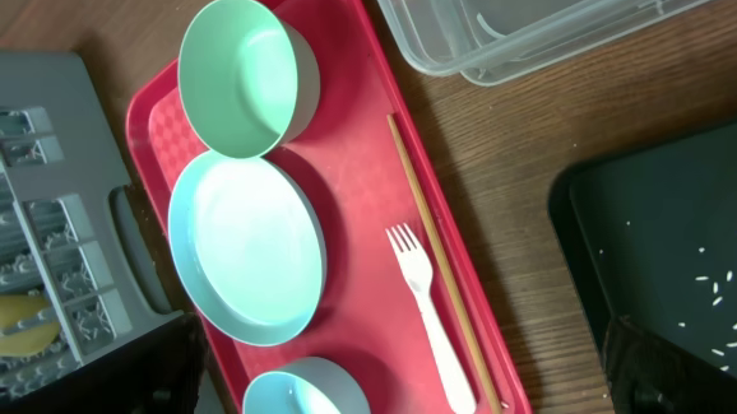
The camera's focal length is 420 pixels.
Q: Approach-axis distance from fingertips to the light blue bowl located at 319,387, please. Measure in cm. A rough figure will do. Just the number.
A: 16
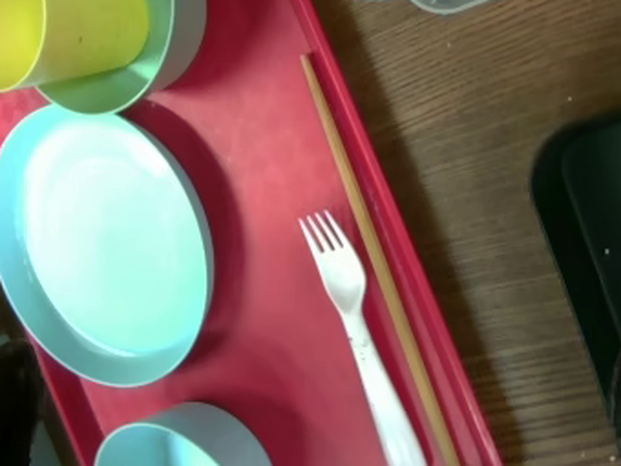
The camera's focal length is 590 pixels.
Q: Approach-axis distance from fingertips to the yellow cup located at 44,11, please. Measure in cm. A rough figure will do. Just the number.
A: 19
